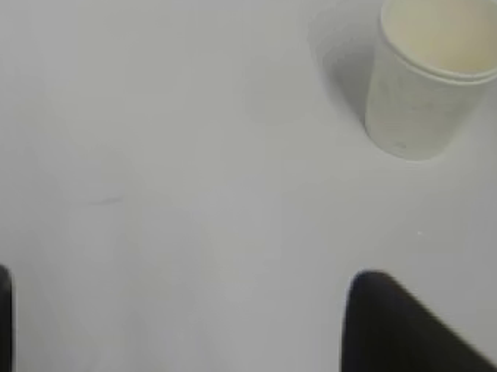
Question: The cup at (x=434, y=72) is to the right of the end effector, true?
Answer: Yes.

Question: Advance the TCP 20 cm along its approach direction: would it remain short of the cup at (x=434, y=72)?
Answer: Yes.

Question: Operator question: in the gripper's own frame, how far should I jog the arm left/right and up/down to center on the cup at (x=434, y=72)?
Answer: 12.4 cm to the right; 3.6 cm down.

